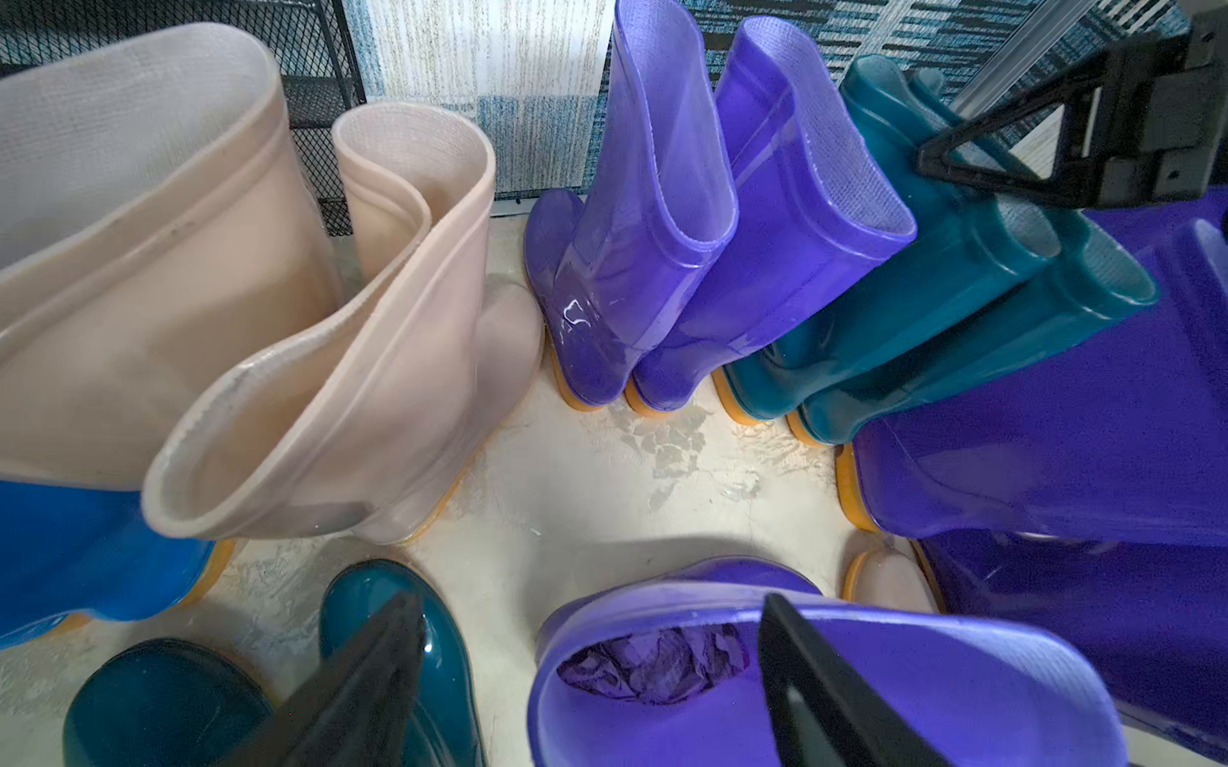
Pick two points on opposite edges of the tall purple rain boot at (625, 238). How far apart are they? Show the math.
Physical size ≈ 27.8 cm
Opposite edges: (562, 393), (704, 48)
Size in the image = √((704 − 562)² + (393 − 48)²) = 373 px
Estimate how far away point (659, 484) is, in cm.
40.7
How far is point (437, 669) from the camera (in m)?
0.282
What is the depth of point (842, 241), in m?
0.199
